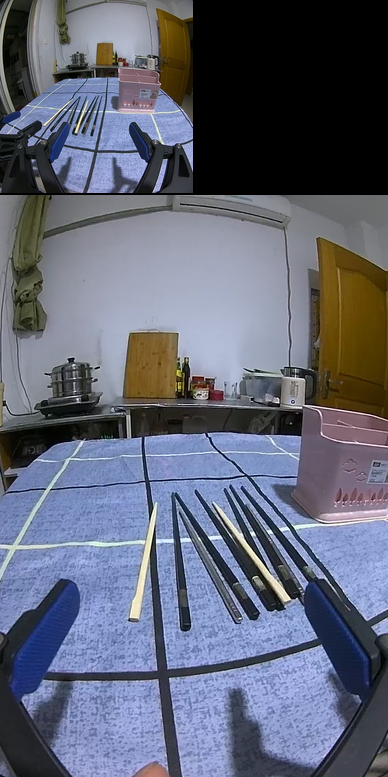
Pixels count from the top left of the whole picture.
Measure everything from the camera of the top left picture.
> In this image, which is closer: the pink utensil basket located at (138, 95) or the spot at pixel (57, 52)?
The closer one is the pink utensil basket located at (138, 95).
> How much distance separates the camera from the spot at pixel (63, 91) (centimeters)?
Depth: 51.9 cm.
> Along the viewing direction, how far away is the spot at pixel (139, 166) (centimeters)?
Maybe 12.7 cm.
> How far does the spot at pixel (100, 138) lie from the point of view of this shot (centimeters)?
The depth is 21.1 cm.
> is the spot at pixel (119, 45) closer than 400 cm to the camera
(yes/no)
Yes
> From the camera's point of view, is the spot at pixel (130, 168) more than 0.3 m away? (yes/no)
No
